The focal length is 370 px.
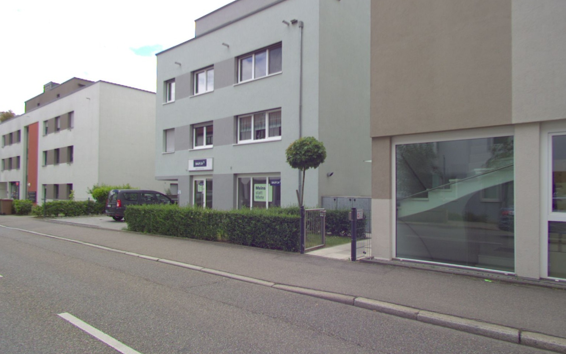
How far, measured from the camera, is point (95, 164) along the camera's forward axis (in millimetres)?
26400

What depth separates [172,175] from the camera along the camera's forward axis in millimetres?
20112

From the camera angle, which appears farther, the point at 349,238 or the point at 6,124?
the point at 6,124

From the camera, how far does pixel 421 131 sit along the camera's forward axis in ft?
23.7

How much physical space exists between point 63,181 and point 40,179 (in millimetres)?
5869

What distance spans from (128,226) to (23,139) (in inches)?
1199

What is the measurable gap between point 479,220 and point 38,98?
43.1 m

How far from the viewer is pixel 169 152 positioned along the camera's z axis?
813 inches

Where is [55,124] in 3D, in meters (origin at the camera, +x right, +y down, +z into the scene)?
(-20.32, -4.58, 32.02)

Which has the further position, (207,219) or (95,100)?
(95,100)

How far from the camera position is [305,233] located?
8465mm

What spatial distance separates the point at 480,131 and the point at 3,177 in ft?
167

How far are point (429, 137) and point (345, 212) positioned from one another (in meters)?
4.68

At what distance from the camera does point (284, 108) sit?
1516cm

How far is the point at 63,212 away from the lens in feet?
68.7

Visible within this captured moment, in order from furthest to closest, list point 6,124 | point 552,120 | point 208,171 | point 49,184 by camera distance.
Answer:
point 6,124, point 49,184, point 208,171, point 552,120

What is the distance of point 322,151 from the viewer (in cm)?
1021

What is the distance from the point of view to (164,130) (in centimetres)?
2068

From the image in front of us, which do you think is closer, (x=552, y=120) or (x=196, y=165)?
(x=552, y=120)

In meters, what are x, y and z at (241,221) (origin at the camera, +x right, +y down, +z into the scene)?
(-1.12, 1.16, 9.70)

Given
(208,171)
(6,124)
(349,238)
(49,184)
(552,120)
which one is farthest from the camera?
(6,124)

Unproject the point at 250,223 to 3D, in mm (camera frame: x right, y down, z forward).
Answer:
(-841, 1193, 9556)

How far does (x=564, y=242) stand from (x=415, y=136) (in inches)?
117
